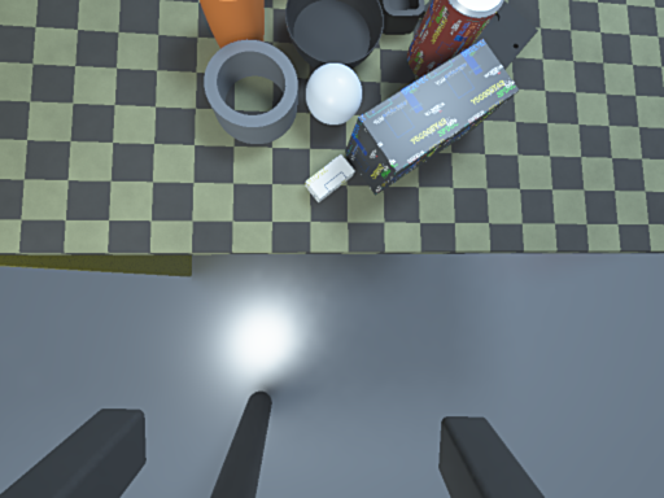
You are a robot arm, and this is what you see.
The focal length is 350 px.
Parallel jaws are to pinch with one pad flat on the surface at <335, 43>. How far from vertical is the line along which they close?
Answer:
Approximately 0 degrees
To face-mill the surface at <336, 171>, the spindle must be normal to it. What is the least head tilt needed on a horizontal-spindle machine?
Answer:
Approximately 90 degrees
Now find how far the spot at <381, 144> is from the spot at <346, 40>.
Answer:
Approximately 20cm
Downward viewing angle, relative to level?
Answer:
Approximately 82 degrees
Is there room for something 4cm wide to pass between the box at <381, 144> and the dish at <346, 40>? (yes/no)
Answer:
Yes
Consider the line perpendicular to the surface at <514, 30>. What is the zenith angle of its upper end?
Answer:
Approximately 0 degrees
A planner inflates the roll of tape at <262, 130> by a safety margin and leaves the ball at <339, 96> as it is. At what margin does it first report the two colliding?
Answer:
Approximately 1cm
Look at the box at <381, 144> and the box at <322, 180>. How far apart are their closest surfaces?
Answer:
Approximately 1cm
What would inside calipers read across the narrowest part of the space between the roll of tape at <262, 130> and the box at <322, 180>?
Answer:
Approximately 7cm
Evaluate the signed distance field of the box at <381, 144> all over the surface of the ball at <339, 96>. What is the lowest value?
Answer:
Approximately 2cm
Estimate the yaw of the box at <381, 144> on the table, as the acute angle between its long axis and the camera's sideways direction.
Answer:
Approximately 35 degrees
